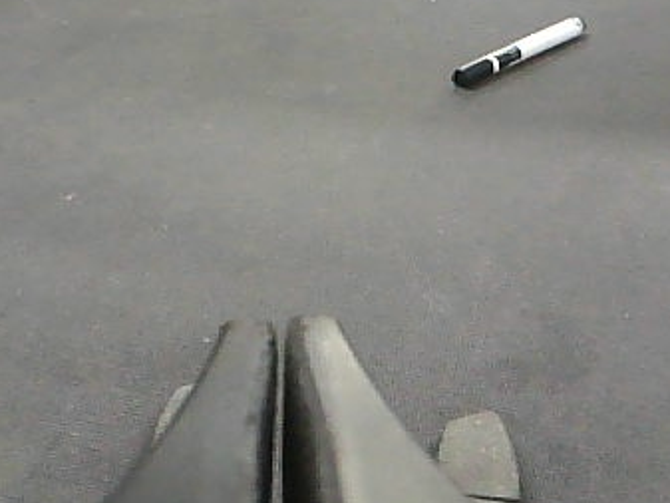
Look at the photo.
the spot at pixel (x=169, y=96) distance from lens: 75.8 cm
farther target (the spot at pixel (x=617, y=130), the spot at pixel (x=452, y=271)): the spot at pixel (x=617, y=130)
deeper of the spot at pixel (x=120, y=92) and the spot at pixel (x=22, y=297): the spot at pixel (x=120, y=92)
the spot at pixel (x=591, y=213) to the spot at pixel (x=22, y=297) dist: 33.5 cm
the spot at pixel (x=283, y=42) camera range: 83.6 cm
